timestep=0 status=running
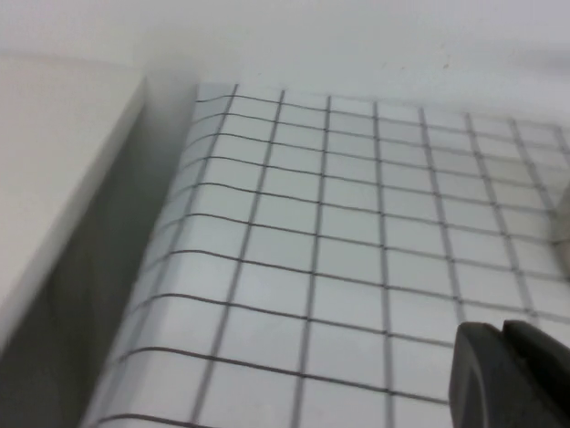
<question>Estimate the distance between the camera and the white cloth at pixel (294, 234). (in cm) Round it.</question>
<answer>41</answer>
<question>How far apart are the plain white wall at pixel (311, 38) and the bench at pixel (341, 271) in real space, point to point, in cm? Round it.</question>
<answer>28</answer>
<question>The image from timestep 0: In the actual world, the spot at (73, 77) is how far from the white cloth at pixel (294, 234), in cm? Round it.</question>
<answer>30</answer>
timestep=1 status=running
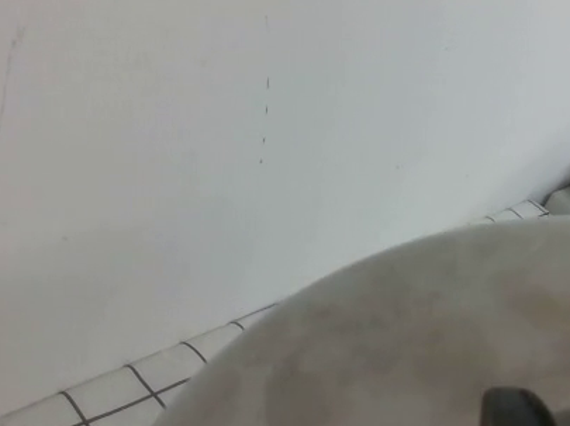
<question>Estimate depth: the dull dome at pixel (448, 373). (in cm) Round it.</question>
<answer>16</answer>
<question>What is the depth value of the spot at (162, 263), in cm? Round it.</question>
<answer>50</answer>
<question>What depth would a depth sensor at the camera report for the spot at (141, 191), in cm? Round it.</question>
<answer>44</answer>
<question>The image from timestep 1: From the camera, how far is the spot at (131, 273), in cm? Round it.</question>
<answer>49</answer>
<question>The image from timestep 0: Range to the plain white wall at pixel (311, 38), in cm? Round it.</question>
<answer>56</answer>
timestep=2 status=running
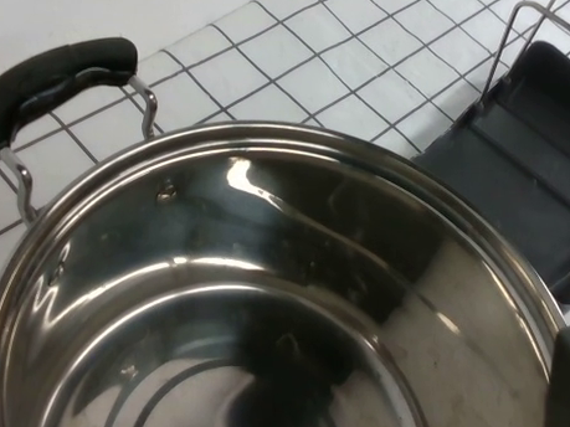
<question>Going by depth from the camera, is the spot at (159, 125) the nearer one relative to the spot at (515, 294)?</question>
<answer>no</answer>
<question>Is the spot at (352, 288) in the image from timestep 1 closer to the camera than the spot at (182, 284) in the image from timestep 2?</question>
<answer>yes</answer>
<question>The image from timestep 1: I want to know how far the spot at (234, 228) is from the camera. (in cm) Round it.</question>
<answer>52</answer>
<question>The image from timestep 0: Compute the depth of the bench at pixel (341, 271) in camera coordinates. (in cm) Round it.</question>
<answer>38</answer>
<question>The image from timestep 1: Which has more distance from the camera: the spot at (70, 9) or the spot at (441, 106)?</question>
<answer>spot at (441, 106)</answer>
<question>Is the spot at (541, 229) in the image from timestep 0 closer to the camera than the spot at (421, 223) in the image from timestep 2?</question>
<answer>no</answer>
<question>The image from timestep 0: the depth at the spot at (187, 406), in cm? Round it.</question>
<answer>28</answer>
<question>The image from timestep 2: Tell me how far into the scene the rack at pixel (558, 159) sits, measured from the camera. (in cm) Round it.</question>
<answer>54</answer>
